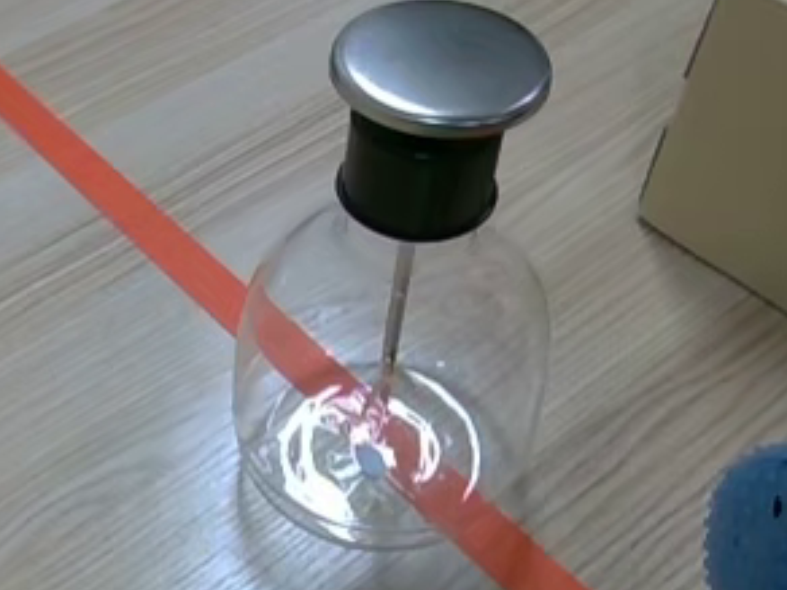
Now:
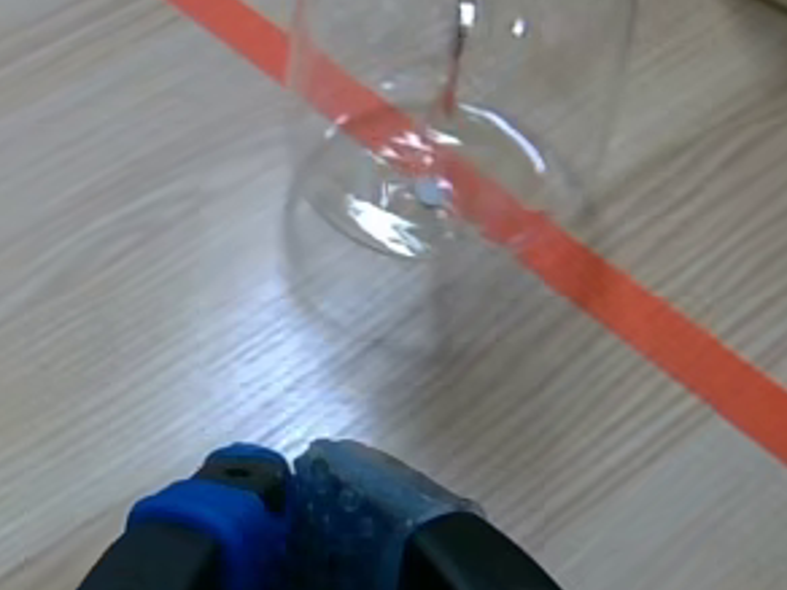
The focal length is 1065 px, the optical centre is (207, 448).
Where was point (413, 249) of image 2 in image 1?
[353, 529]
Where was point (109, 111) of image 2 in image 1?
[75, 368]
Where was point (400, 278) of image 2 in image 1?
[341, 559]
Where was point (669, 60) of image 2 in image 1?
[602, 319]
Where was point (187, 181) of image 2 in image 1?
[146, 447]
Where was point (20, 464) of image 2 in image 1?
out of view
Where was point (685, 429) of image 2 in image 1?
out of view
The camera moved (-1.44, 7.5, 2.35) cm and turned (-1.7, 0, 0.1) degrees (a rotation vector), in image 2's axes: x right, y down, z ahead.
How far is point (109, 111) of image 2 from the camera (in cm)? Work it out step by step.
Match in image 1: (75, 368)
Lens distortion: small
With the camera's turn undone = (75, 368) rotated by (1.7, 0, -0.1) degrees = (74, 336)
Shift in y = 336 - 111 = 225 px
Pixels from centre = 336 - 448 = -112 px
Depth = (focal length × move down - pixels from centre × move ahead) / shift = (1065 × 7.5 - (-112) × 2.35) / 225 = (7987.5 - (-263.2)) / 225 = 8250.7 / 225 = 36.7 cm
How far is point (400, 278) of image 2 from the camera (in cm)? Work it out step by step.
Match in image 1: (341, 559)
Lens distortion: small
With the camera's turn undone = (341, 559) rotated by (1.7, 0, -0.1) degrees = (341, 527)
Shift in y = 527 - 278 = 249 px
Pixels from centre = 527 - 448 = 79 px
Depth = (focal length × move down - pixels from centre × move ahead) / shift = (1065 × 7.5 - 79 × 2.35) / 249 = (7987.5 - 185.65) / 249 = 7801.85 / 249 = 31.3 cm
